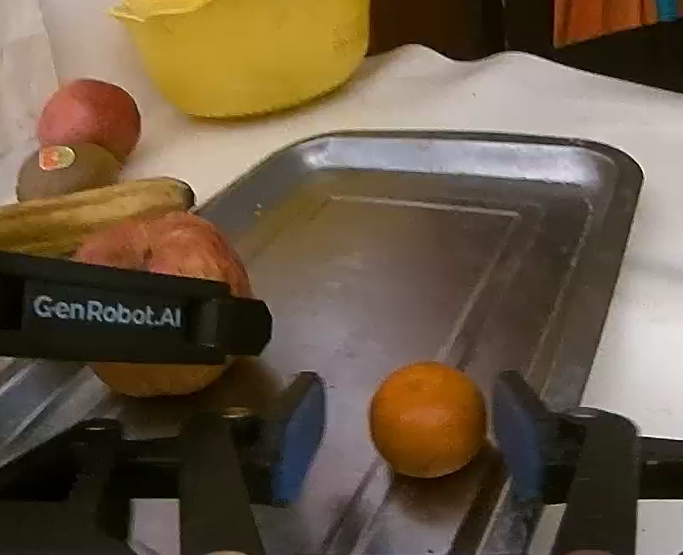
Can you tell me which is farther away, the small round orange mandarin at [428, 418] or the tray at [452, 165]? Answer in a sentence. Answer: Checking the small round orange mandarin at [428, 418] against the tray at [452, 165], the farther from the camera turns out to be the tray.
Of the two, the apple at [169, 247] and point [607, 107], which one is farther back? Answer in a sentence. Answer: Of the apple at [169, 247] and point [607, 107], the camera is farther from point [607, 107].
Which of point [372, 92] and point [303, 250] is the camera farther from? Answer in a sentence. Answer: Of point [372, 92] and point [303, 250], the one with the larger depth is point [372, 92].
Which is farther away in this picture, point [99, 35] or point [605, 190]? Answer in a sentence. Answer: Between point [99, 35] and point [605, 190], the one lying at greater depth is point [99, 35].
camera to point [441, 349] distance pls
Report lengths in mm. Answer in a sentence. Answer: The range from the camera to point [441, 349] is 214 mm.
From the viewpoint of this shot, is point [452, 91] under 200 mm away? (yes/no) Answer: No
